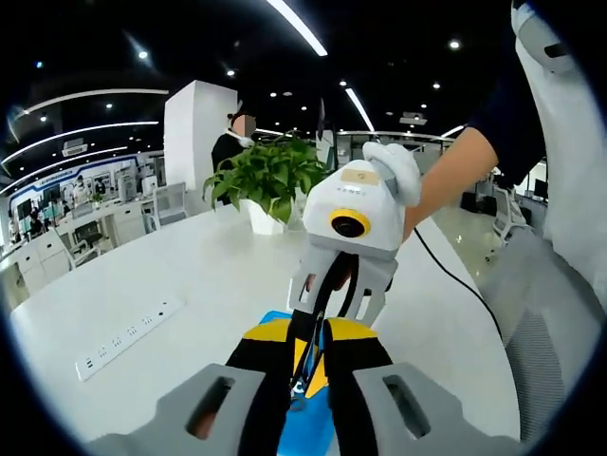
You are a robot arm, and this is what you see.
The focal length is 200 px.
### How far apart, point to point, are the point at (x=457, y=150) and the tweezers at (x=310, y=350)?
Straight line: 27.3 centimeters.

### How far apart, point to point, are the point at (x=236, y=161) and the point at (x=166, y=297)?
Straight line: 47.7 centimeters.

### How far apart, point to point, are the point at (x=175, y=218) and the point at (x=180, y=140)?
Straight line: 150.6 centimeters.

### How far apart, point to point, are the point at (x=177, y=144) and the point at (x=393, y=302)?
Straight line: 363.2 centimeters.

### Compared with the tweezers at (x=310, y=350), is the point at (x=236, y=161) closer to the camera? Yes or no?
No.

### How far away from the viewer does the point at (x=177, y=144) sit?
I'd say 264.3 centimeters.

